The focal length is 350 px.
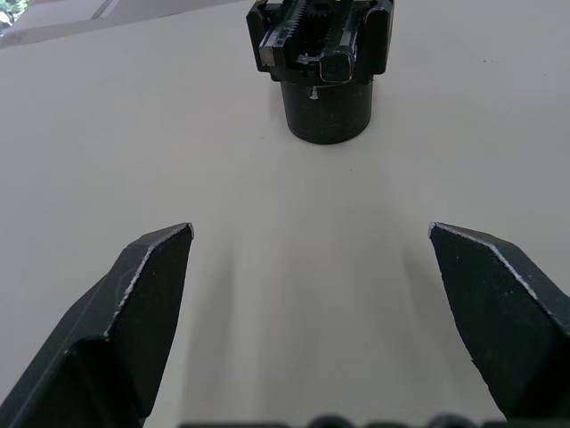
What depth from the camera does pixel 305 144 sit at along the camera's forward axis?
189mm

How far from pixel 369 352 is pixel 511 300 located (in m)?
0.059

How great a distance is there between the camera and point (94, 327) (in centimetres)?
5.8

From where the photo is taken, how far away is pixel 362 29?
14.2cm

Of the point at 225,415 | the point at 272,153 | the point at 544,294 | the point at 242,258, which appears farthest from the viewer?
the point at 272,153

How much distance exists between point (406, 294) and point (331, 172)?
71 mm

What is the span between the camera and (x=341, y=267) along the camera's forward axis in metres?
0.137

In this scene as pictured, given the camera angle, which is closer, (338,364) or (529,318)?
(529,318)

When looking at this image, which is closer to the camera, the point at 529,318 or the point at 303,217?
the point at 529,318

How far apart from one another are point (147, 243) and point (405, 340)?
0.285ft

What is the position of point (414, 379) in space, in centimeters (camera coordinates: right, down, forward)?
(3.9, 5.0, 10.4)

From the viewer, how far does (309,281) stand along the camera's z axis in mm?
137

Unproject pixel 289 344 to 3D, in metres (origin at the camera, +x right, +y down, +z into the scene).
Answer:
(0.002, 0.047, 0.124)

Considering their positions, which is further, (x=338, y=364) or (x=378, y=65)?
(x=378, y=65)

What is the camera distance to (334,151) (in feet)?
0.597

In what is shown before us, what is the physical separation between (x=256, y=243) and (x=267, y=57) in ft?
0.261

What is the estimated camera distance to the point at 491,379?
0.238ft

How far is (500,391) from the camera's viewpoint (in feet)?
0.228

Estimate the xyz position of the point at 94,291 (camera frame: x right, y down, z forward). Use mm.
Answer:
(-36, 15, 66)

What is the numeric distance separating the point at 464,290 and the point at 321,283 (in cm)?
6.0

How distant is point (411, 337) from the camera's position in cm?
11.4

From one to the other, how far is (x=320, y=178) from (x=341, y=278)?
0.056m

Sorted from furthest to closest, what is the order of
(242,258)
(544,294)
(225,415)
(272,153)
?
1. (272,153)
2. (242,258)
3. (225,415)
4. (544,294)
